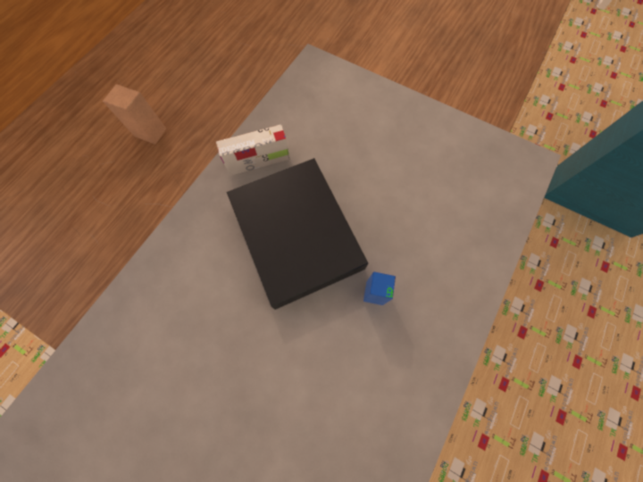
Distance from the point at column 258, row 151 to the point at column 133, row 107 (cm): 14.9 cm
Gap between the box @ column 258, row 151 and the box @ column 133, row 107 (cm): 10.0 cm
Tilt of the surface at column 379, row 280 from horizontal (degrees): 0°
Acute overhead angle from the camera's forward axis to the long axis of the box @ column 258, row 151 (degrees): 73°
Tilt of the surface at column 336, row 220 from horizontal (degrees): 0°
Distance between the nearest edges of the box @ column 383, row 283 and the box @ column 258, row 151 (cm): 18.3 cm
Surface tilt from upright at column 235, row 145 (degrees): 89°
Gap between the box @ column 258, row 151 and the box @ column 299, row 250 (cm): 2.9 cm
